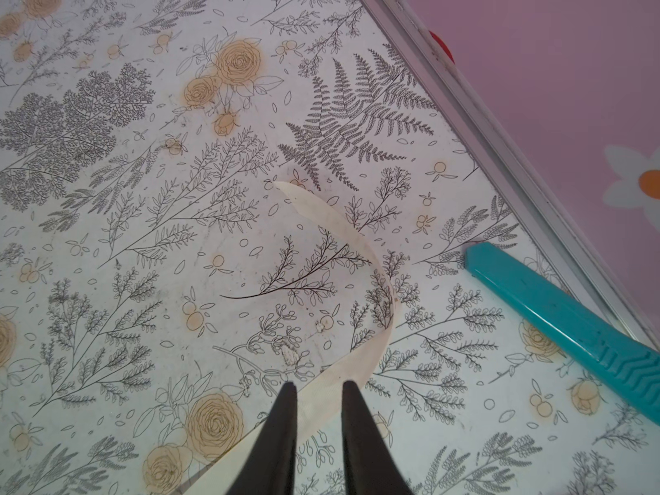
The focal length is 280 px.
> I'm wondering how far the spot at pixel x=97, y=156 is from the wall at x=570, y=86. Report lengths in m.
The spot at pixel x=97, y=156 lies at a distance from the wall at x=570, y=86 of about 0.357 m.
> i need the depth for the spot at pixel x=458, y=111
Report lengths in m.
The distance from the camera to the spot at pixel x=458, y=111 comes out to 0.224 m.
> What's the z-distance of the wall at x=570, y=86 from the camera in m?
The wall at x=570, y=86 appears at a camera distance of 0.187 m.
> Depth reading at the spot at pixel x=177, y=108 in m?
Relative to the camera, the spot at pixel x=177, y=108 sits at a depth of 0.230 m.
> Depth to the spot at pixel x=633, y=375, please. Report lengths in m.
The spot at pixel x=633, y=375 has a depth from the camera of 0.167 m.
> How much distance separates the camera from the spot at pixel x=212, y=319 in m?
In camera coordinates, the spot at pixel x=212, y=319 has a depth of 0.196 m.
